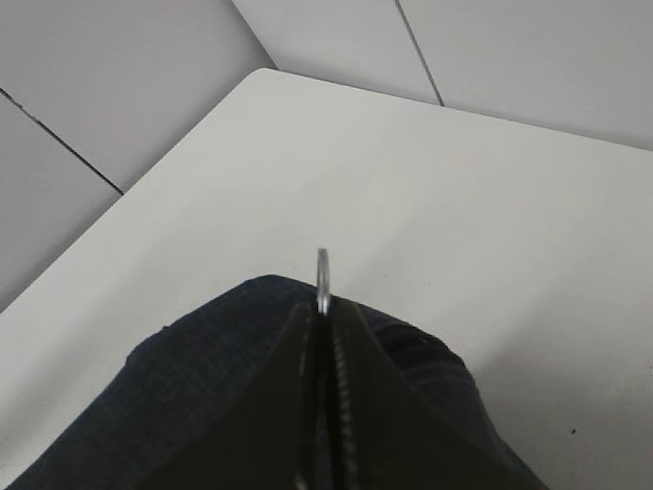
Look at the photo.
does the spot at pixel (x=584, y=30) sit closer to the lens than the spot at pixel (x=179, y=71) does
Yes
How far does the spot at pixel (x=85, y=371) lie from the point of view of this shot?
~52.4 cm
How far away does the spot at pixel (x=383, y=62) sit from the point where this was shot?
~52.2 cm
How far is it from the spot at pixel (x=179, y=71) over to the spot at pixel (x=630, y=437)?
~70.8 cm
What is the depth value of the spot at pixel (x=458, y=264)?
~36.2 cm
